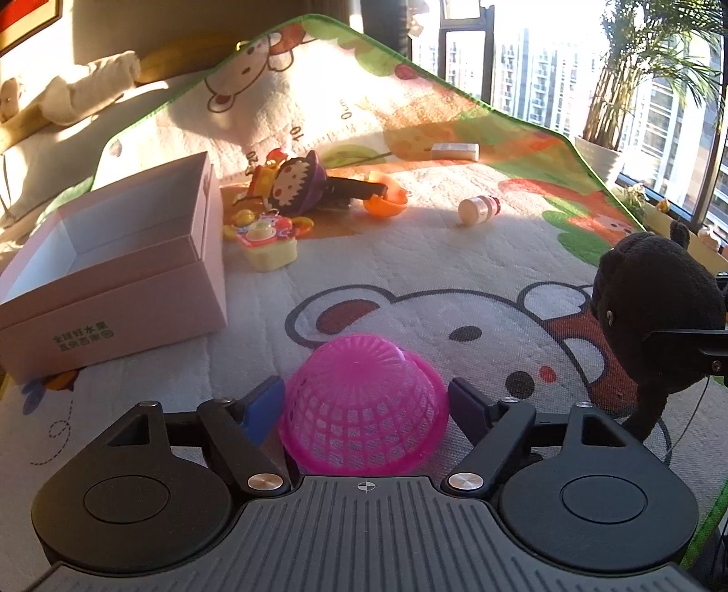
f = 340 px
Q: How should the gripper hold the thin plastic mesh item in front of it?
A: Gently, without crushing it.
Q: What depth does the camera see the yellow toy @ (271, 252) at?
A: It's roughly 0.245 meters from the lens.
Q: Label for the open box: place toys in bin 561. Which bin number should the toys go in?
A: Bin 561
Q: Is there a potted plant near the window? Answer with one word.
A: Yes
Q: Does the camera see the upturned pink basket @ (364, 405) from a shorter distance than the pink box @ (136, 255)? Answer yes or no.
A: Yes
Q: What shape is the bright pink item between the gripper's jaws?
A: It is a rounded dome.
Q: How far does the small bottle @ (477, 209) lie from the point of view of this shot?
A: Estimated at 0.299 meters.
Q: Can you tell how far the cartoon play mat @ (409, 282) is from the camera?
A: Its depth is about 0.241 meters.
